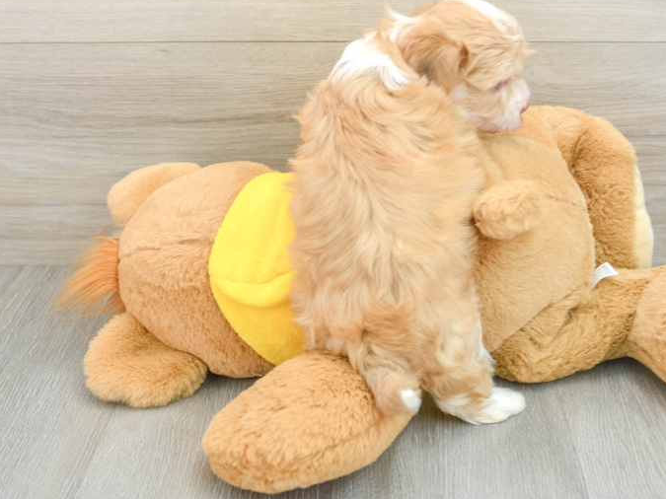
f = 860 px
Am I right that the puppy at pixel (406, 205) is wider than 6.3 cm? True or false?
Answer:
True.
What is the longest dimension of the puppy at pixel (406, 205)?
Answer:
~26.9 cm.
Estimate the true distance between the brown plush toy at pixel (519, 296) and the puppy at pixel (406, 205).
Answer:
~12.8 cm.
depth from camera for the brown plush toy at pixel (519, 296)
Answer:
~62.4 cm.
